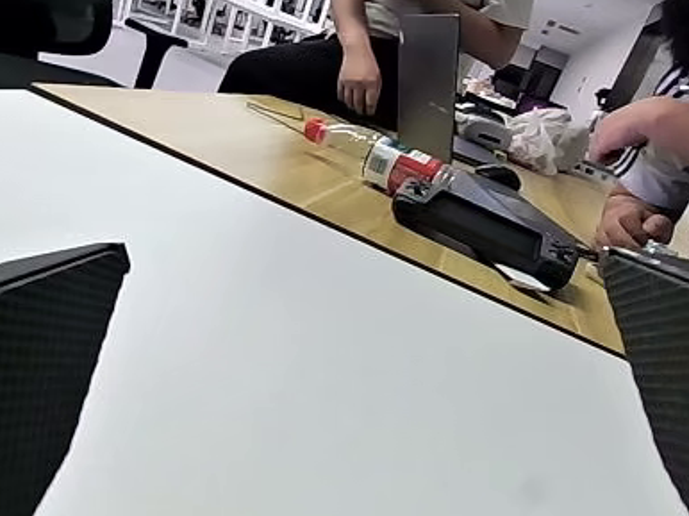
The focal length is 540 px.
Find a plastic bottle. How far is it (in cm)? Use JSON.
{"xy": [388, 163], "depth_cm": 66.3}
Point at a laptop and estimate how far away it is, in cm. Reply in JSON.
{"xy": [423, 106], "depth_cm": 84.7}
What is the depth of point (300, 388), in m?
0.272
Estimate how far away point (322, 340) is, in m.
0.319
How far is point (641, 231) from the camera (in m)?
0.840
